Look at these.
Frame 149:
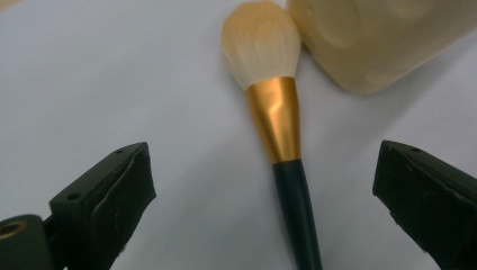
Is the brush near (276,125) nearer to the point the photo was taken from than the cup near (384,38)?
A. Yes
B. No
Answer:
B.
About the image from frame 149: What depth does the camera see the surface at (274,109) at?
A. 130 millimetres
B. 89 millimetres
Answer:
A.
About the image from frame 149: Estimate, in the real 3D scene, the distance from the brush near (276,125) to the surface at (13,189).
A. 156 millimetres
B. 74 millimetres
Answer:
A.
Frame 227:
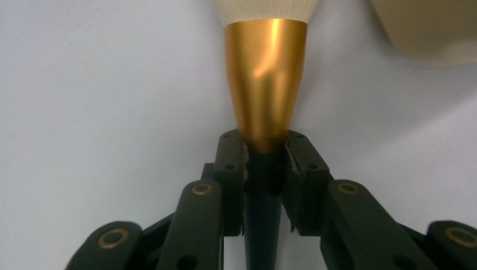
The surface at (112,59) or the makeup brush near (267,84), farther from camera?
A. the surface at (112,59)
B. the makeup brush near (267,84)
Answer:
A.
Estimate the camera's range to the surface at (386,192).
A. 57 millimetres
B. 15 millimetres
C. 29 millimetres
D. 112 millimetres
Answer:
D.
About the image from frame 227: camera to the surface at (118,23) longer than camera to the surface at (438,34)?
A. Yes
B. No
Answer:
A.
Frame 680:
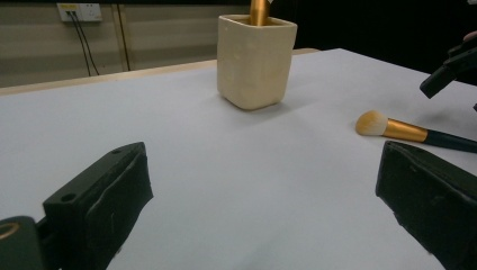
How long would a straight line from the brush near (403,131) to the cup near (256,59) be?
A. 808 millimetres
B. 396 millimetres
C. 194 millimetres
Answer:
C.
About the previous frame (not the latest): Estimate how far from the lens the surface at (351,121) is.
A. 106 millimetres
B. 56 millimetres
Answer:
A.
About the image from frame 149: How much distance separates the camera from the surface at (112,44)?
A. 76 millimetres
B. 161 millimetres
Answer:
B.
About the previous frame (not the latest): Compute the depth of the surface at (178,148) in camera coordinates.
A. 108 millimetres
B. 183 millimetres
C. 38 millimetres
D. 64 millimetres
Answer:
A.
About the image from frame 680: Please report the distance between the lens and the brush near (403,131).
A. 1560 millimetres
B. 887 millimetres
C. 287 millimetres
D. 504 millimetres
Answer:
C.
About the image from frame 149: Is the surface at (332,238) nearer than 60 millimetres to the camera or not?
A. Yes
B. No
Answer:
B.
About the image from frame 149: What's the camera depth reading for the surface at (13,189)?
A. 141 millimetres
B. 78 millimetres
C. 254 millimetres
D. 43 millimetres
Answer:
A.
